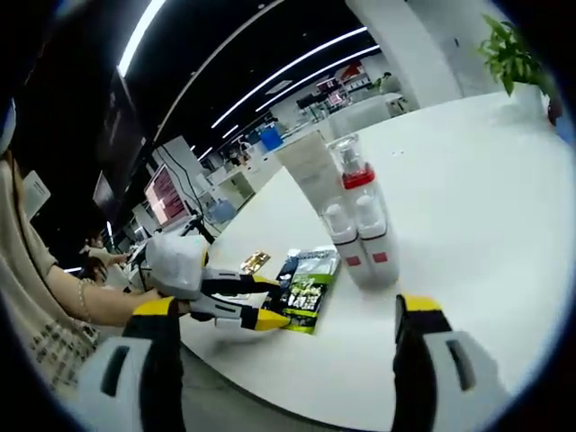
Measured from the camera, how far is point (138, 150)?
43.4cm

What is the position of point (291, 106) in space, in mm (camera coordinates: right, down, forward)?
(141, -3398, 5206)

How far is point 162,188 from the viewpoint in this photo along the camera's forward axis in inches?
25.40

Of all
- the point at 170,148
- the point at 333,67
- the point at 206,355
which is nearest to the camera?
the point at 206,355

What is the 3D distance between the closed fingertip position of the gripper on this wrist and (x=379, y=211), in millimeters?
103

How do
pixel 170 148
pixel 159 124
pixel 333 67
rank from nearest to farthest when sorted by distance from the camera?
pixel 159 124, pixel 170 148, pixel 333 67

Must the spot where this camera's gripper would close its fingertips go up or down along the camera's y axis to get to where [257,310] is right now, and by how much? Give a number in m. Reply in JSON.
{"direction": "down", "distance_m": 0.067}

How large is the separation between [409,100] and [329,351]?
10.130 feet

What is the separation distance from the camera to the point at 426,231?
0.220m

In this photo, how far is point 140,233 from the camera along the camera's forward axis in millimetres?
1265

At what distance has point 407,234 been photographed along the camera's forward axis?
0.241 meters

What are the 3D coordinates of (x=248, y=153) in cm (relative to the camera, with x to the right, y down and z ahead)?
(-64.5, -105.8, 306.3)

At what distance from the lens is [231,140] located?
17.486 feet

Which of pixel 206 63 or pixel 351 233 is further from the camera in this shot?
pixel 206 63

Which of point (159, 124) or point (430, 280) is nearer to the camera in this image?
point (430, 280)

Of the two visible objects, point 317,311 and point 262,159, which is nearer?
point 317,311

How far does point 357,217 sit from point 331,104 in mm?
5159

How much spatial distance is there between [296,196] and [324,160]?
420 mm

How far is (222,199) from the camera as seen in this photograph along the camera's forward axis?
371.3 cm

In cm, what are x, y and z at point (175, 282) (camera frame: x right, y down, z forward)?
(-12.8, 7.7, 17.9)

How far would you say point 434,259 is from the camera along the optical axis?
17.9cm

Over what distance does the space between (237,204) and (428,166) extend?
153.08 inches

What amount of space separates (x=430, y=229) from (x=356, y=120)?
108.2cm

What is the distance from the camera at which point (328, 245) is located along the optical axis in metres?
0.331

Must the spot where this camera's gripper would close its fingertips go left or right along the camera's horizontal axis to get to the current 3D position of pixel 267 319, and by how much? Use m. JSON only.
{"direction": "left", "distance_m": 0.035}

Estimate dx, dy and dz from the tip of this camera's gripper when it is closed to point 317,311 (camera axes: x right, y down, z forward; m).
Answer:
(0.029, 0.072, 0.097)

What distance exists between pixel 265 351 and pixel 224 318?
0.253 feet
